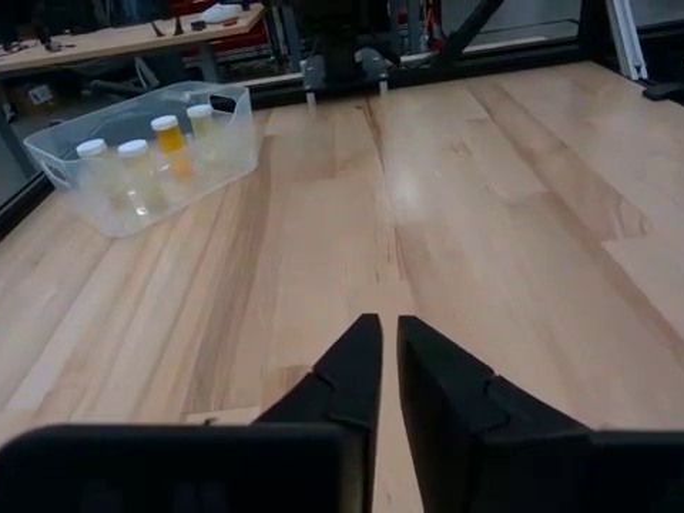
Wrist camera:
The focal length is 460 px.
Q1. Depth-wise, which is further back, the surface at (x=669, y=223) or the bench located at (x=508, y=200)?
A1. the bench located at (x=508, y=200)

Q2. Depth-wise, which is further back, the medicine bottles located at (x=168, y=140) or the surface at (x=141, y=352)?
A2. the medicine bottles located at (x=168, y=140)

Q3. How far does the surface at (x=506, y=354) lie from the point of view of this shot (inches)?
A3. 10.2 inches

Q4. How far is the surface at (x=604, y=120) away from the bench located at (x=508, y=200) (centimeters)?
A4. 20.3 centimeters

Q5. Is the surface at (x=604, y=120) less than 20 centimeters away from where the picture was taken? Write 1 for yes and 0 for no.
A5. 0

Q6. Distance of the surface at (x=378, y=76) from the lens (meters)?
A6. 0.682 meters

